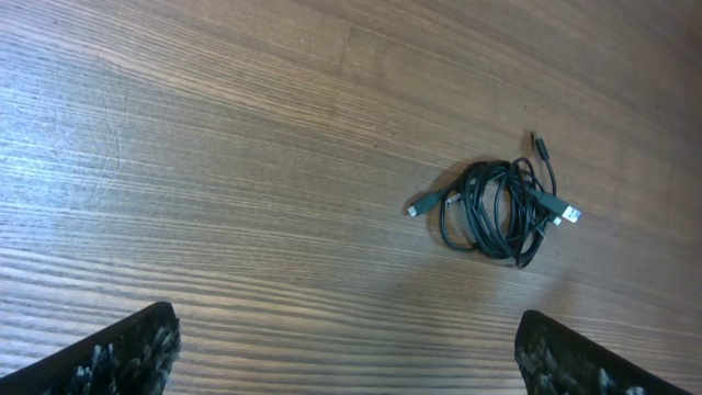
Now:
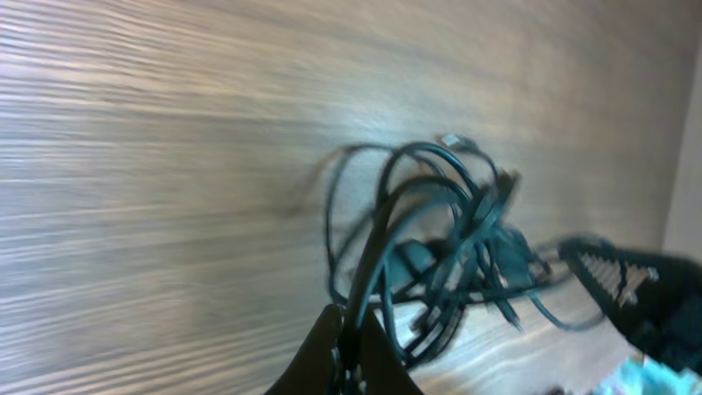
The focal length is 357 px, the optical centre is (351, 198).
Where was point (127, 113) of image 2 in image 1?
[380, 153]
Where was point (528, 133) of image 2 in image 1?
[629, 217]
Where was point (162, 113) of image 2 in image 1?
[395, 156]
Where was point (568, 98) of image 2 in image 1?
[666, 195]
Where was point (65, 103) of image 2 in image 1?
[356, 143]
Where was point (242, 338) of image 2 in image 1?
[414, 311]
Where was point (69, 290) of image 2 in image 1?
[337, 242]
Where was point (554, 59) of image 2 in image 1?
[647, 163]
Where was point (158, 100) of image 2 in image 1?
[394, 149]
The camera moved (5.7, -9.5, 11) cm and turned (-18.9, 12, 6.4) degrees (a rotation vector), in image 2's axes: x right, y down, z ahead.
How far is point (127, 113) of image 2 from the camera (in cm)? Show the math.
Same point in image 1: (380, 153)
Lens distortion: small
Corrected for the turn = (380, 153) rotated by (18.9, -12, -6.4) degrees = (290, 23)
Disparity in x = 290 - 127 = 163 px
Pixels from centre = 290 - 351 = -61 px
Depth = (focal length * move right - pixels from centre * move ahead) / disparity = (357 * 5.7 - (-61) * 11) / 163 = (2034.9 - (-671)) / 163 = 2705.9 / 163 = 16.6 cm
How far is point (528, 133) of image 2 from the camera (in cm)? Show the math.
Same point in image 1: (629, 217)
Lens distortion: small
Corrected for the turn = (629, 217) rotated by (18.9, -12, -6.4) degrees = (528, 76)
Disparity in y = 76 - 133 = -57 px
Pixels from centre = 76 - 198 = -122 px
Depth = (focal length * move down - pixels from centre * move ahead) / disparity = (357 * (-9.5) - (-122) * 11) / (-57) = (-3391.5 - (-1342)) / (-57) = -2049.5 / (-57) = 36.0 cm
